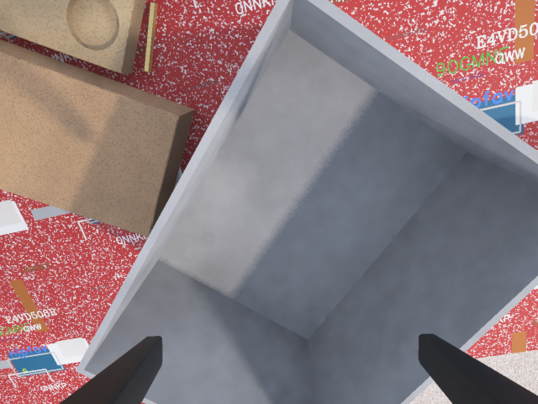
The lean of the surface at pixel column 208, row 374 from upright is 0°.
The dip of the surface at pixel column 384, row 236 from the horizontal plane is 0°.
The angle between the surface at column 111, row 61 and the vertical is 90°.
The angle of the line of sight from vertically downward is 21°.
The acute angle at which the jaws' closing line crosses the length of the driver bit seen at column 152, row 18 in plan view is 77°.
